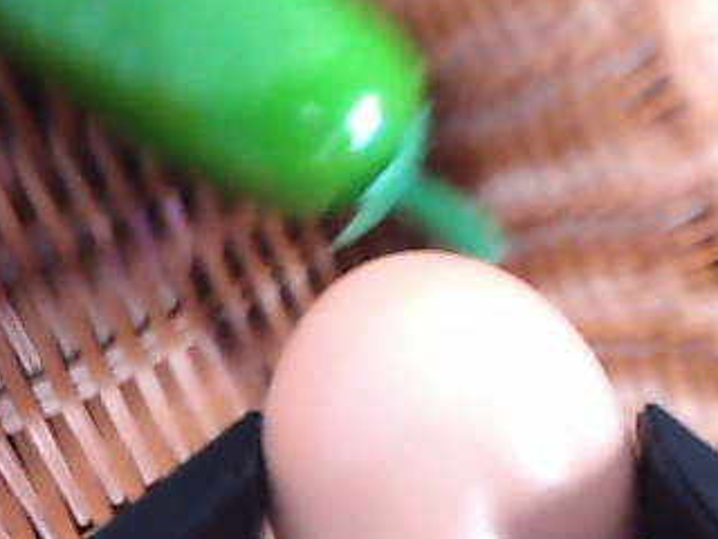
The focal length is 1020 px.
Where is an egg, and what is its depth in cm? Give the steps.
Position in the image: (452, 459)
Opposite edges: (273, 508), (634, 466)
Size in pixels = √((634 - 273)² + (508 - 466)²) = 363 px
True size ≈ 4.0 cm
Depth = focal length × true size / size in pixels = 1020 × 4.0 / 363 = 11.2 cm
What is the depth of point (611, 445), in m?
0.11
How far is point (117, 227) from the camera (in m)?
0.15
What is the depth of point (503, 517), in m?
0.10
